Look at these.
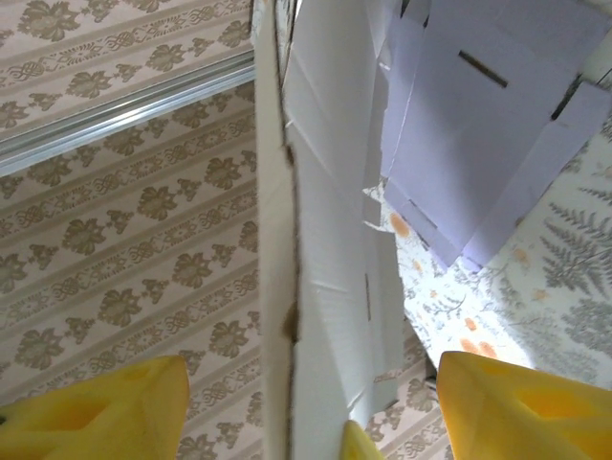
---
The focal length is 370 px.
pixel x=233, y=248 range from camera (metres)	0.705
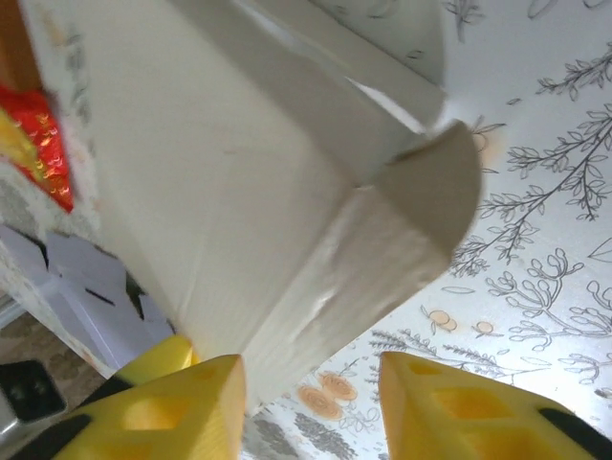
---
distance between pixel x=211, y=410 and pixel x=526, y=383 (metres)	0.169
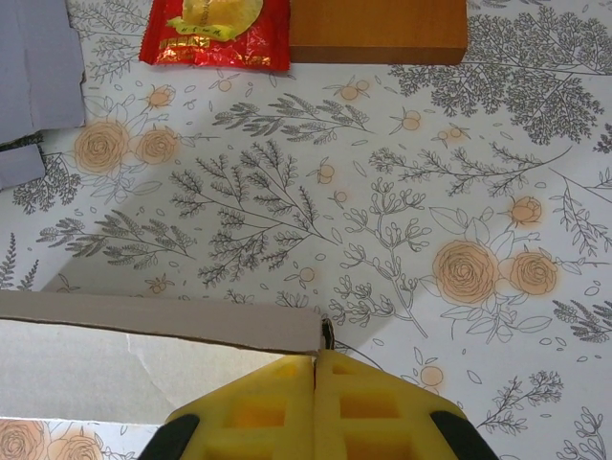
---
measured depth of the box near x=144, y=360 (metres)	0.095
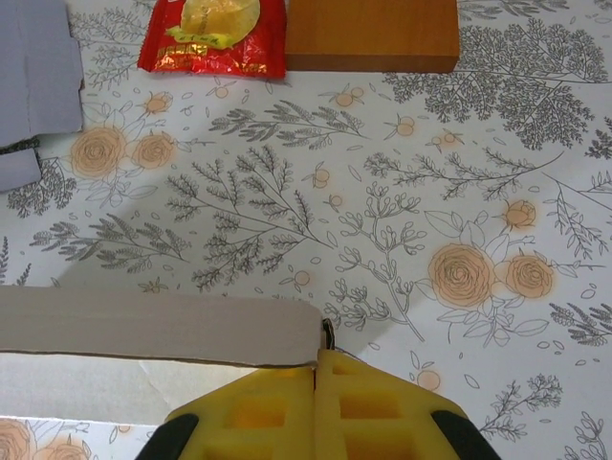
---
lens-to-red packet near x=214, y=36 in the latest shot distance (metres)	0.267
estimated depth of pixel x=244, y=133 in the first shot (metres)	0.754
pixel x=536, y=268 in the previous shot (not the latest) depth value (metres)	0.227
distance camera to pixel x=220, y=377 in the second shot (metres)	0.077
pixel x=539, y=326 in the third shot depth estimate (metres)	0.219
